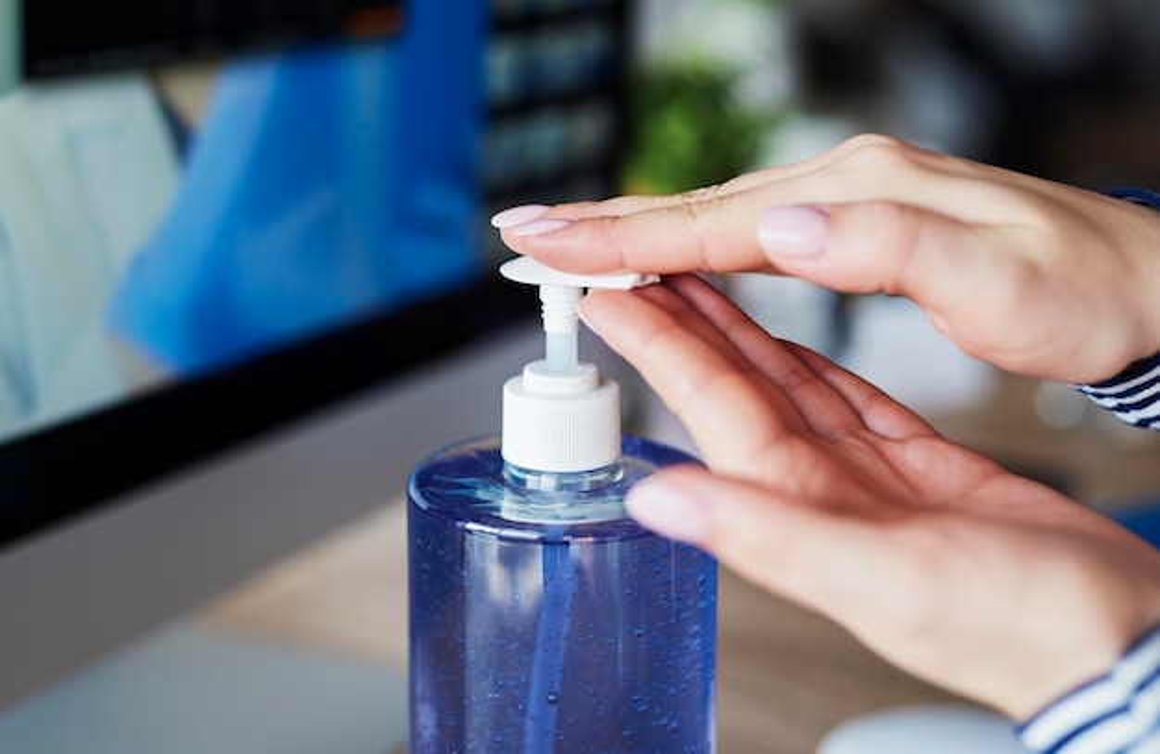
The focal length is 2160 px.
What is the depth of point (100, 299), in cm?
63.0
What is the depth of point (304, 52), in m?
0.694
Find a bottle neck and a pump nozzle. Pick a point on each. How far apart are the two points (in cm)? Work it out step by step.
Bottle neck: at (564, 478), depth ≈ 55.1 cm
Pump nozzle: at (562, 382), depth ≈ 54.2 cm
Gap in the image plane ≈ 2.5 cm
Depth gap = 55.1 − 54.2 = 0.9 cm
Distance = √(gap in the image plane² + depth gap²) = √(2.5² + 0.9²) = 2.7 cm
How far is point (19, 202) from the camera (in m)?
0.593
